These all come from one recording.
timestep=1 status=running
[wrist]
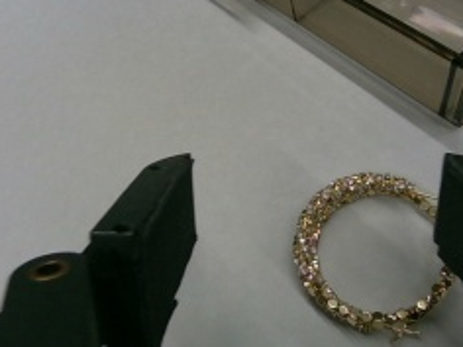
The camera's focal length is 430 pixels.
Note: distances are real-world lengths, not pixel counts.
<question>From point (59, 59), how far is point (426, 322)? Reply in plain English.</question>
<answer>The distance of point (59, 59) from point (426, 322) is about 0.181 m.</answer>
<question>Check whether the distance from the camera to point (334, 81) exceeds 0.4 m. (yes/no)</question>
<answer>no</answer>
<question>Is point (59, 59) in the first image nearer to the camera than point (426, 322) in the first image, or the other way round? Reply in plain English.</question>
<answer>In the comparison between point (426, 322) in the first image and point (59, 59) in the first image, the closer to the camera is point (426, 322) in the first image.</answer>
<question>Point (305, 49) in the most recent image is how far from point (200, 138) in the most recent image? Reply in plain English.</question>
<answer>The straight-line distance between point (200, 138) in the most recent image and point (305, 49) in the most recent image is 0.054 m.</answer>
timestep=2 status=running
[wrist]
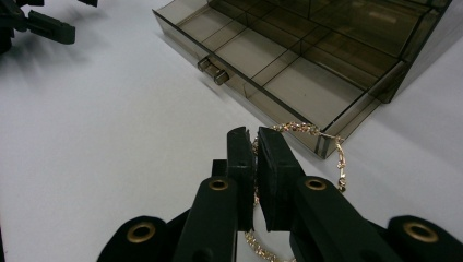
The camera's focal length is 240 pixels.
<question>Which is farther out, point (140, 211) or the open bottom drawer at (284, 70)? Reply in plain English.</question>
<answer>In this photo, of point (140, 211) and the open bottom drawer at (284, 70), the more distant one is the open bottom drawer at (284, 70).</answer>
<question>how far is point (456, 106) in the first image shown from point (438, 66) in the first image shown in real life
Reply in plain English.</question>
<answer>Point (438, 66) in the first image shown and point (456, 106) in the first image shown are 0.017 m apart.</answer>
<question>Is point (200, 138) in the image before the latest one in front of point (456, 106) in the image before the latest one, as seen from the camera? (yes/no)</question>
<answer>no</answer>
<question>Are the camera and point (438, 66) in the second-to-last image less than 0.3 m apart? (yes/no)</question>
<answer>yes</answer>
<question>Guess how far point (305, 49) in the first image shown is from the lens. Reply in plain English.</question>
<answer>Seen from the camera, point (305, 49) in the first image shown lies at a depth of 0.164 m.</answer>
